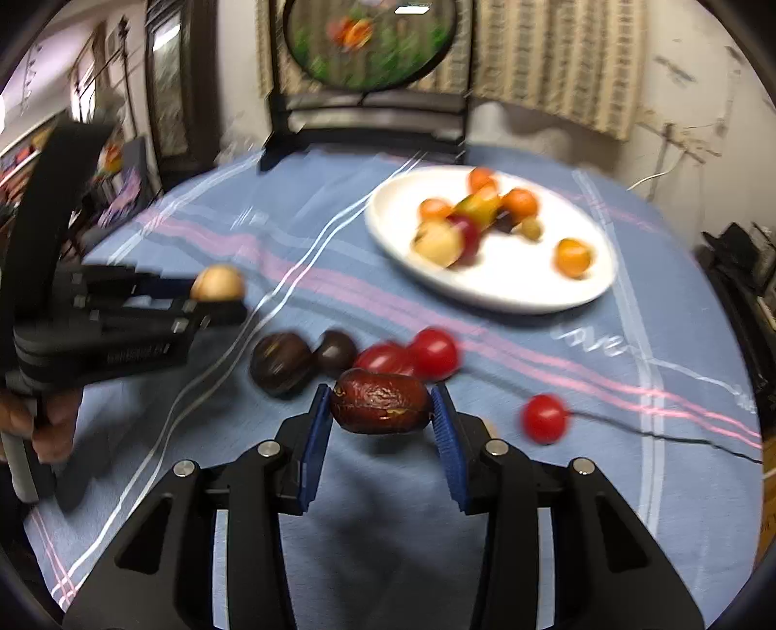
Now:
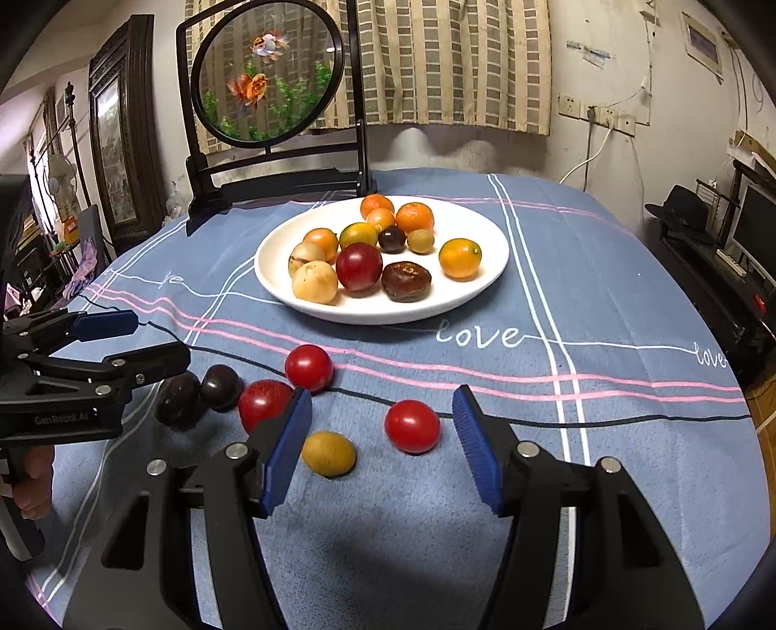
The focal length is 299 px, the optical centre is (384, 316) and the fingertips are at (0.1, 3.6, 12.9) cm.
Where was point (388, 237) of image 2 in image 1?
[500, 218]
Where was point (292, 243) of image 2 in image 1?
[397, 201]
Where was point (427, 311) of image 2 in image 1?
[549, 307]
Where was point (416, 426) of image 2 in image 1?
[550, 419]
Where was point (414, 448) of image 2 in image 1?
[546, 440]
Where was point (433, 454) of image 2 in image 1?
[553, 447]
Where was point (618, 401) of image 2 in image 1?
[686, 422]
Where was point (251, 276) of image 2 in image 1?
[352, 229]
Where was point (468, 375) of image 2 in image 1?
[581, 377]
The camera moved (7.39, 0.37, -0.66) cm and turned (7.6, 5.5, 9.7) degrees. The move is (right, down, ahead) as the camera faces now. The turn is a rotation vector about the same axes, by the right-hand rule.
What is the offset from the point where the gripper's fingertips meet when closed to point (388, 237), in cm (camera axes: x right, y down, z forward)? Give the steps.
Same point in image 1: (500, 218)
Lens distortion: too large to triangulate
Estimated depth ≈ 30.6 cm
Right of the camera ≈ 0.4 cm
Down from the camera ≈ -8.3 cm
From the fingertips = (right, down, depth) - fingertips = (0.4, -8.3, 30.6) - (0.1, 3.6, 12.9) = (0.3, -11.9, 17.7) cm
Would the fingertips close on that exact spot? no
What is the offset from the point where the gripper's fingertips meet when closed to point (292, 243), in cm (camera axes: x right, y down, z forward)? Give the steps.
Same point in image 1: (397, 201)
Lens distortion: too large to triangulate
Estimated depth ≈ 33.2 cm
Right of the camera ≈ -10.8 cm
Down from the camera ≈ -8.6 cm
From the fingertips = (right, down, depth) - fingertips = (-10.8, -8.6, 33.2) - (0.1, 3.6, 12.9) = (-10.9, -12.2, 20.3) cm
Would the fingertips close on that exact spot? no
